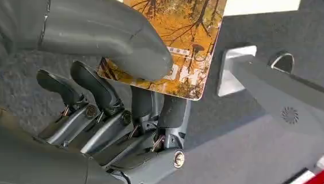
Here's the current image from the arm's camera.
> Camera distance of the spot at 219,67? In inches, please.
64.6 inches from the camera.
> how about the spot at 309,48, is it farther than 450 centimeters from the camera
No.
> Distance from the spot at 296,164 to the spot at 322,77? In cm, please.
Straight line: 130.2 centimeters.
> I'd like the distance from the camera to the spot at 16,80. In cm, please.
Approximately 99.1 centimeters.
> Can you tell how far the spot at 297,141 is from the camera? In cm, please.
Estimated at 297.4 centimeters.
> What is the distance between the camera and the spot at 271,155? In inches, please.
That's 107.0 inches.
